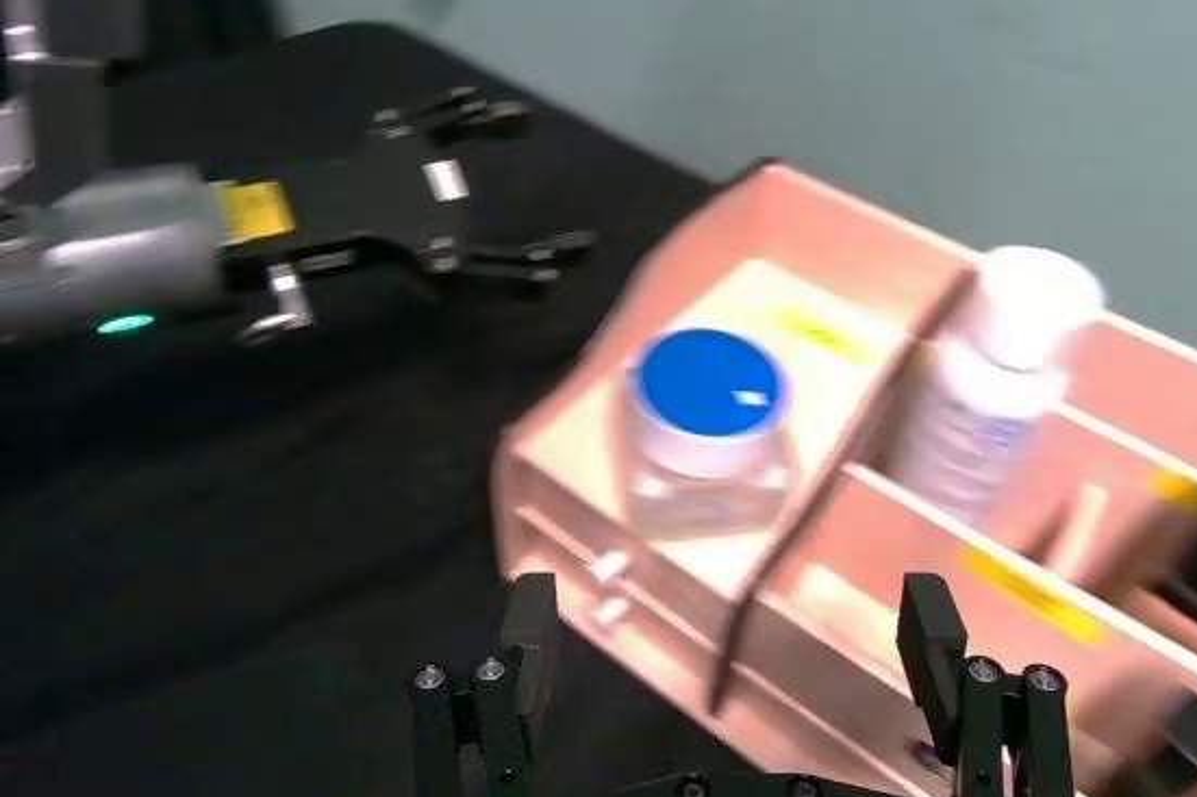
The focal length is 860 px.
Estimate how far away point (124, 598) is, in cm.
35.6
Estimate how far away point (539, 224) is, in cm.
59.0
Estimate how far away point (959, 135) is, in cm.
51.8
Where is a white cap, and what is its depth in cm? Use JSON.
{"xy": [1030, 300], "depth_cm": 25.9}
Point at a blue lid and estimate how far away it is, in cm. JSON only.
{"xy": [709, 407], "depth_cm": 28.0}
